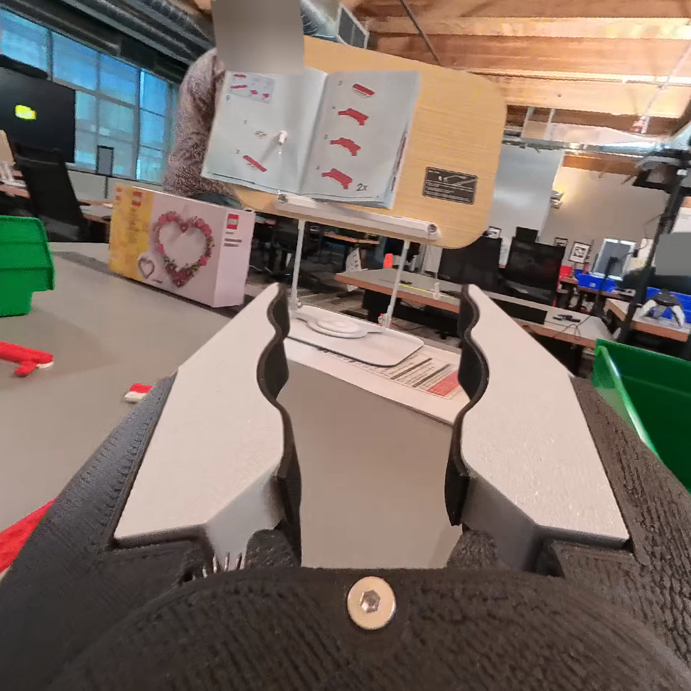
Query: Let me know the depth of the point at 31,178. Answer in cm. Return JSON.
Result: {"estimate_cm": 224.4}
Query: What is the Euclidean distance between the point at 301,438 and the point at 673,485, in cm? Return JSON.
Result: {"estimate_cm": 26.2}
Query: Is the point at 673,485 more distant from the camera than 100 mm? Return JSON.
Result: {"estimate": false}
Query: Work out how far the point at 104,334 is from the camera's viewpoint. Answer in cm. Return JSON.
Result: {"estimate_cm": 43.5}
